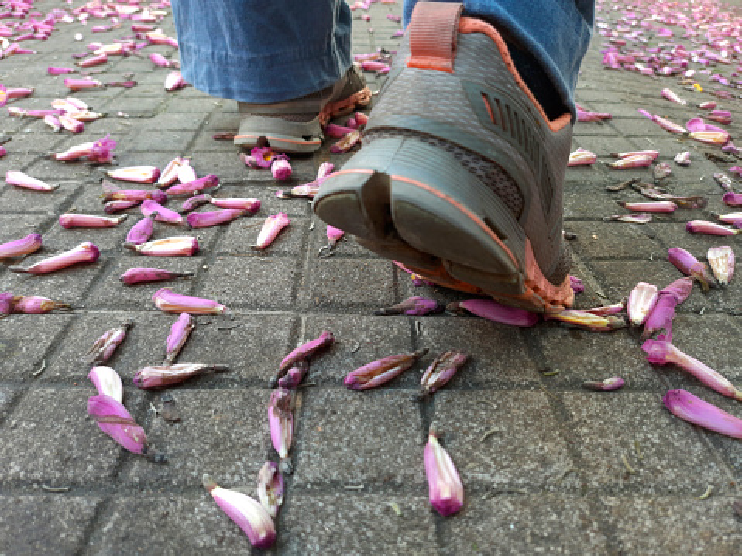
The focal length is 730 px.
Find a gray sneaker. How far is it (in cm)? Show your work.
Location: (301, 116)
Opposite edges: (234, 143), (369, 90)
Span in the image = sqrt((369 - 234)**2 + (143 - 90)**2) = 145 px
True span ~ 18.5 cm
Distance from the camera = focal length * true span / span in the image = 730 * 18.5 / 145 = 93.1 cm
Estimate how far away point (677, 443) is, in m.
0.490
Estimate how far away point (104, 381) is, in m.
0.528
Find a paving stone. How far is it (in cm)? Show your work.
Location: (652, 439)
Opposite edges: (566, 408), (721, 482)
Span in the image = sqrt((721 - 566)**2 + (482 - 408)**2) = 172 px
True span ~ 11.6 cm
Distance from the camera = focal length * true span / span in the image = 730 * 11.6 / 172 = 49.2 cm
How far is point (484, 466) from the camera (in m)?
0.473
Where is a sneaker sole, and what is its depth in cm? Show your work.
Location: (439, 222)
Opposite edges: (343, 169), (572, 299)
Span in the image = sqrt((572 - 343)**2 + (299 - 169)**2) = 263 px
True span ~ 16.5 cm
Distance from the camera = focal length * true span / span in the image = 730 * 16.5 / 263 = 45.8 cm
